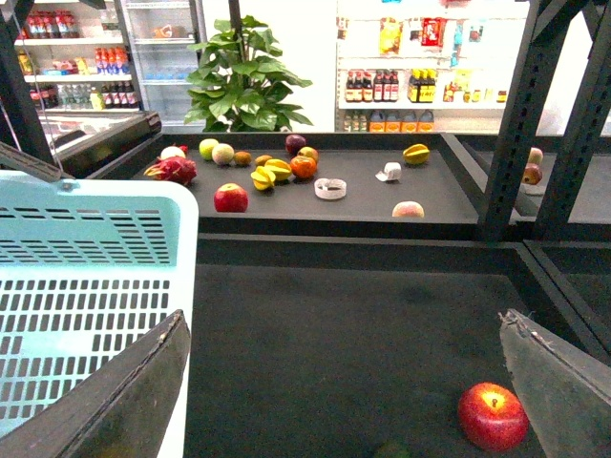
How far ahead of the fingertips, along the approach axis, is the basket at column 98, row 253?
Approximately 292 mm.
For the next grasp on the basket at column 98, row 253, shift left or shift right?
Left!
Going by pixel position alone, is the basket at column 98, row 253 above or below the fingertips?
Above.
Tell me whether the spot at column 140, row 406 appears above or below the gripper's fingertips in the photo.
Below.
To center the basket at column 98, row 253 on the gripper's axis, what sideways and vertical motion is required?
Left by 250 mm / down by 171 mm.
